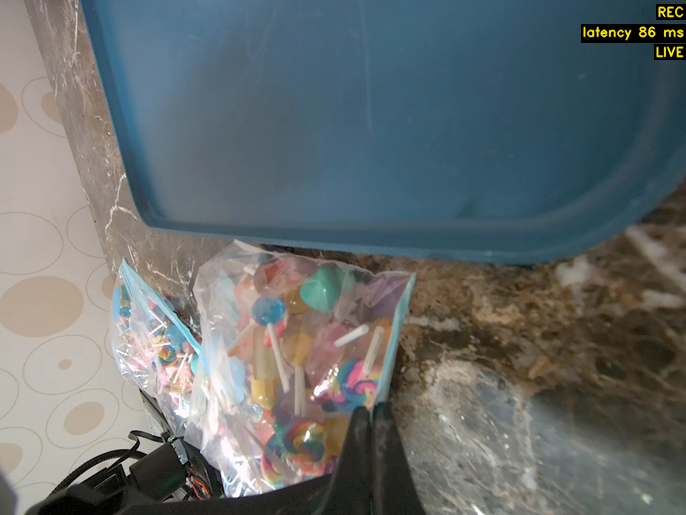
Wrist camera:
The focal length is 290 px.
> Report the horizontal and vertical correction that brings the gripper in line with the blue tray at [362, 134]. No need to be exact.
left by 0.00 meters and up by 0.08 meters
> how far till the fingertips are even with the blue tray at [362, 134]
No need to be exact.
0.05 meters
